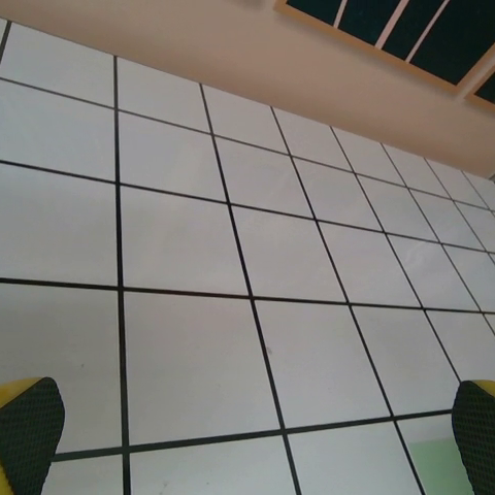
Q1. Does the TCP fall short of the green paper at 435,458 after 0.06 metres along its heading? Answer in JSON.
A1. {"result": true}

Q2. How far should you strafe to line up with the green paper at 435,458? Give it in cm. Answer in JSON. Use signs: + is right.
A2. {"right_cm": 13.5}

